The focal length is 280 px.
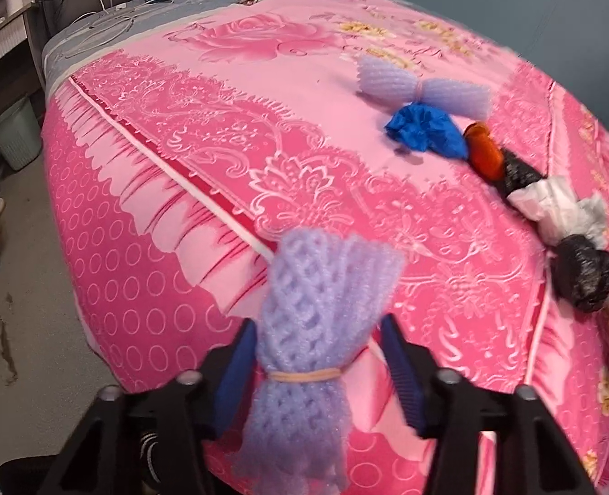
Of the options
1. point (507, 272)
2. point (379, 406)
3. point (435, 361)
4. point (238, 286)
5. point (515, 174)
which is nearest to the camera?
point (435, 361)

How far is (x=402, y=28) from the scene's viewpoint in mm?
514

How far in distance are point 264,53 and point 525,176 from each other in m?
0.371

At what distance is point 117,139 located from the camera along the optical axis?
0.693 feet

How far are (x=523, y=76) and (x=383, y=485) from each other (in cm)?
94.1

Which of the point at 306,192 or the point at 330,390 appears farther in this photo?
the point at 306,192

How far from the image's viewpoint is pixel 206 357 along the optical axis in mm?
88

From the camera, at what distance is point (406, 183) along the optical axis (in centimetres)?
21.0

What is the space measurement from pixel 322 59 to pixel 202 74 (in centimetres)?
17.1

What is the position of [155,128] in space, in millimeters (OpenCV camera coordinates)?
(-140, -111, 218)

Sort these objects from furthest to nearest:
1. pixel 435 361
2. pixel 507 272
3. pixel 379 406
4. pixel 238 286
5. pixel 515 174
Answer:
pixel 515 174
pixel 507 272
pixel 238 286
pixel 379 406
pixel 435 361

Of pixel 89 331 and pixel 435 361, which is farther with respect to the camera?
pixel 89 331

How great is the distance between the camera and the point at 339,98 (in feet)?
0.903

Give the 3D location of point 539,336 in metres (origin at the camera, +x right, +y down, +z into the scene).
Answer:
(0.173, 0.066, 0.145)

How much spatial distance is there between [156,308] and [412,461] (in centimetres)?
16.0

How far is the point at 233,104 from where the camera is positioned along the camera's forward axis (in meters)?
0.247

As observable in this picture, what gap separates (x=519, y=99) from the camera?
37.6 centimetres

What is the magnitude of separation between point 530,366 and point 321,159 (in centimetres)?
22.3

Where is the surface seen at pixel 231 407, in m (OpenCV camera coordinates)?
(-0.024, 0.052, 0.078)

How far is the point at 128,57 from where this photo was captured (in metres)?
0.343

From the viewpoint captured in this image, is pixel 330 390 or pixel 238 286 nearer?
pixel 330 390

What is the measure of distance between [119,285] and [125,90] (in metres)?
0.280

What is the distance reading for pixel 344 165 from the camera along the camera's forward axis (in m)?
0.213
